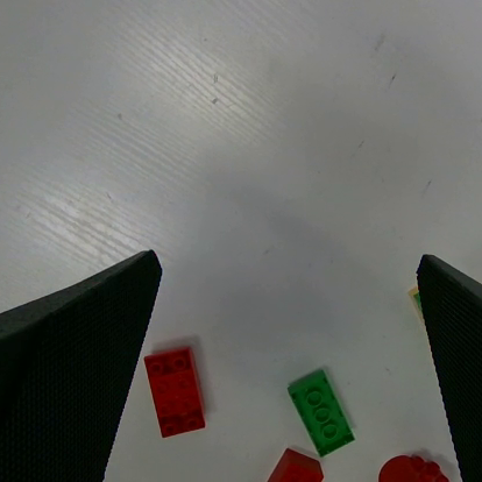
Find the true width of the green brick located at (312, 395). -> Approximately 3.1 centimeters.
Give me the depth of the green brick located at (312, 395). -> Approximately 35.3 centimeters.
